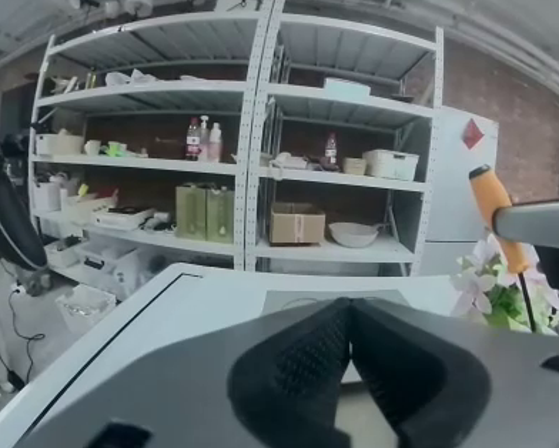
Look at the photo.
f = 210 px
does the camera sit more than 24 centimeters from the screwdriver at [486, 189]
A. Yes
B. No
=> B
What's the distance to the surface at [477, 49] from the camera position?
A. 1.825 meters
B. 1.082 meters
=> B
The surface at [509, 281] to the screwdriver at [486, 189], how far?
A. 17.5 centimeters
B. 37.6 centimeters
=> A
